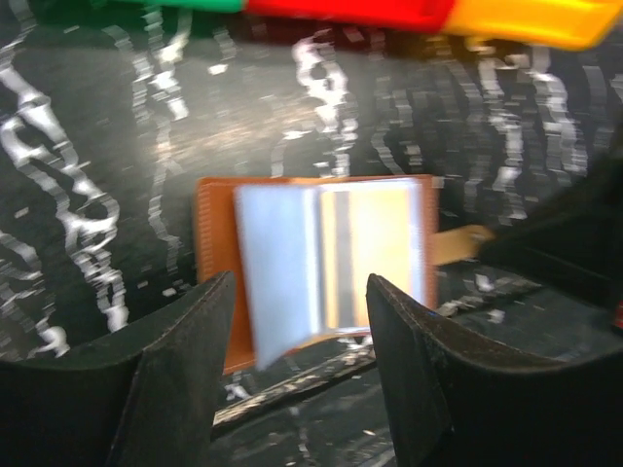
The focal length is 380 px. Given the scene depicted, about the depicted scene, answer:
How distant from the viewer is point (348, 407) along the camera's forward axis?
0.871 ft

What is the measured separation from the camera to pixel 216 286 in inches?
4.84

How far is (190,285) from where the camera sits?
225mm

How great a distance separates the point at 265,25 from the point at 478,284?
0.762 feet

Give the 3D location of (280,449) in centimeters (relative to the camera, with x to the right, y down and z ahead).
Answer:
(-1.6, 14.2, 25.2)

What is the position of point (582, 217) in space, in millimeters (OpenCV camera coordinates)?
(145, -10, 196)

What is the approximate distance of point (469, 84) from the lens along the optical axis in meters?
0.272

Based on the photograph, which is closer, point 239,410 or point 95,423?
point 95,423

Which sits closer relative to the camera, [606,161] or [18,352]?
[606,161]

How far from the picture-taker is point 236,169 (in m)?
0.228

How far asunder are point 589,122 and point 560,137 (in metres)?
0.034

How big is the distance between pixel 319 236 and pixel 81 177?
137 millimetres

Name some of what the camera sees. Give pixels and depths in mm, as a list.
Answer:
- card holder [315,272]: 234 mm
- tan card [374,255]: 239 mm

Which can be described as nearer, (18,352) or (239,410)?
(18,352)

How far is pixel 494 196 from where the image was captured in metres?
0.285

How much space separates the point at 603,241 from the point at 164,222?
238mm

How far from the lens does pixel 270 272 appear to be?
214 mm

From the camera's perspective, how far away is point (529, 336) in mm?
308
